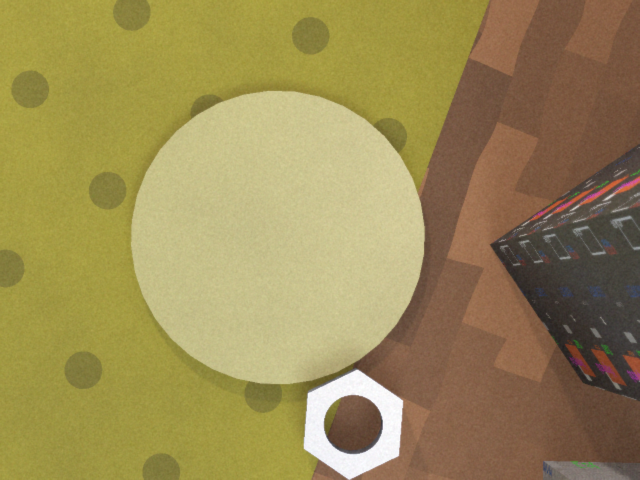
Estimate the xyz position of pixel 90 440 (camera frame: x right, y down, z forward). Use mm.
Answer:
(-79, 69, 641)

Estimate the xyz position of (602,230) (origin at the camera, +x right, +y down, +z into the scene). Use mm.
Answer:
(63, -2, 414)

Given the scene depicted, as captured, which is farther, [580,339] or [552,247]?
[580,339]

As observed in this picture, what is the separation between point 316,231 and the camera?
640mm

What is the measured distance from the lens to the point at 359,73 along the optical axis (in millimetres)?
646

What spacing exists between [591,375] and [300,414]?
4.09 inches

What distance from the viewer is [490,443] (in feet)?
2.11

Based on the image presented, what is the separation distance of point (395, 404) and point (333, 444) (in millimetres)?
28

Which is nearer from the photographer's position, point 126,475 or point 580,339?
point 580,339

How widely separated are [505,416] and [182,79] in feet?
0.53

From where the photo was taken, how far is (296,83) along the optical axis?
646 mm

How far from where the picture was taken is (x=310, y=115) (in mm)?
641

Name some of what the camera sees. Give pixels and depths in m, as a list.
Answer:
- nut (362, 456): 0.624 m

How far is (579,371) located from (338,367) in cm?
8.2

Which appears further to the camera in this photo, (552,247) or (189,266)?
(189,266)

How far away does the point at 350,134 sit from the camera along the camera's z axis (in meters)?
0.64

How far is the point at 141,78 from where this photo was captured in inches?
25.40

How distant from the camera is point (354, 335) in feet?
2.10
